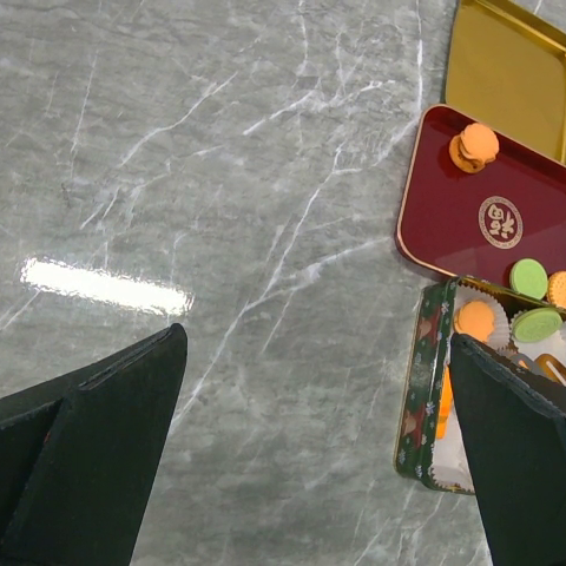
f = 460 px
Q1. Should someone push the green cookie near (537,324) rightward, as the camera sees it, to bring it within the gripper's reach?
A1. No

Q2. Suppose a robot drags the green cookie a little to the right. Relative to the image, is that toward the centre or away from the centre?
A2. Away from the centre

